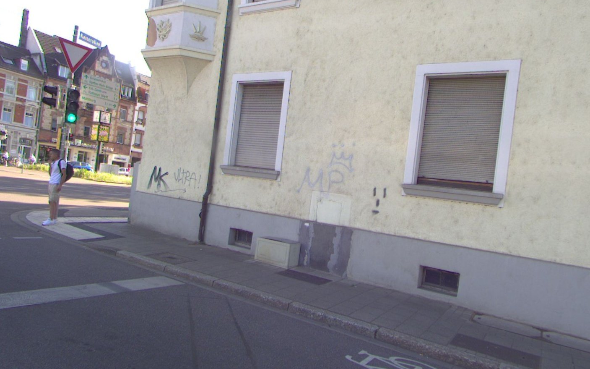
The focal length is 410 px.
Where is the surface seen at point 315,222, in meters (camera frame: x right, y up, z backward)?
(0.38, -0.68, -7.65)

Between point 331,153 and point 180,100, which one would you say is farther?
point 180,100

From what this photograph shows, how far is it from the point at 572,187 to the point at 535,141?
77 cm

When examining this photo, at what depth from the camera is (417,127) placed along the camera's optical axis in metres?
6.76

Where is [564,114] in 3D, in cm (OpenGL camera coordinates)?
(373, 93, -567)

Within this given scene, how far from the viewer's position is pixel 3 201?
13.0 meters

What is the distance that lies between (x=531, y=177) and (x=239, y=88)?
5834 mm

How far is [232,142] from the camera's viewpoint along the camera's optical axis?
8941mm

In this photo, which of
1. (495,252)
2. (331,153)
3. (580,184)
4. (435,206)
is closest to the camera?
(580,184)

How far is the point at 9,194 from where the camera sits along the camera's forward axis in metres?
15.0

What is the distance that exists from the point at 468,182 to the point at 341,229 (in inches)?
87.4

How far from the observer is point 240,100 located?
29.5 ft

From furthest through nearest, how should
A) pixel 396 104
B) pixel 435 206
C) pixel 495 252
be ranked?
pixel 396 104 > pixel 435 206 > pixel 495 252

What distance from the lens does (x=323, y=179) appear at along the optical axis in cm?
764

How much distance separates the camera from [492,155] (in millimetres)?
6262

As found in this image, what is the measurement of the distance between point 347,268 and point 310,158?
209 cm

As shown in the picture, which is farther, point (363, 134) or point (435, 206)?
point (363, 134)

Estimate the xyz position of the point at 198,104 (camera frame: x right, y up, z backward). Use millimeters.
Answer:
(-2190, 1751, -9508)

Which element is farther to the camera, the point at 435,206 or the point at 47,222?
the point at 47,222

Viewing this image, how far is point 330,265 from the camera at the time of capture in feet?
24.1

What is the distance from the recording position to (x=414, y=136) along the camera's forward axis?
675 centimetres

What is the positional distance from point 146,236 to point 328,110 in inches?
194

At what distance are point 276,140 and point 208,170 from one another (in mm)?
1795
